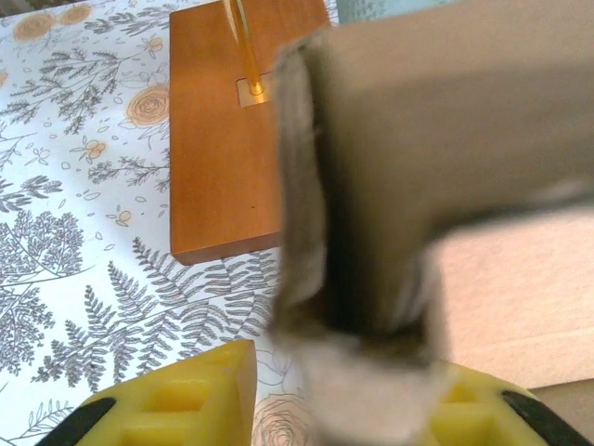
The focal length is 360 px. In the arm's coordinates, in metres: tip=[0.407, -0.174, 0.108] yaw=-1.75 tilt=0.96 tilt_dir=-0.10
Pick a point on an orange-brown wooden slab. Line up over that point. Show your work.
Orange-brown wooden slab: pixel (223, 130)
Going straight down, the gripper lands at: (326, 385)
Error right in the picture ≈ -0.057 m
Error up in the picture ≈ 0.143 m
Picture right, in the arm's axes = (cos(yaw), sin(yaw)) = (cos(-1.75), sin(-1.75)) = (-0.178, -0.984)
Picture up, in the arm's axes = (-sin(yaw), cos(yaw)) = (0.984, -0.178)
Move = error right * picture right + error up * picture up = -0.057 * (-0.178, -0.984) + 0.143 * (0.984, -0.178) = (0.151, 0.031) m
Goal = tip + move = (0.407, -0.174) + (0.151, 0.031) = (0.558, -0.143) m
Distance to move = sqrt(0.151^2 + 0.031^2) = 0.154 m
Lined up before the move (within 0.02 m)? 0.154 >= 0.02, so no
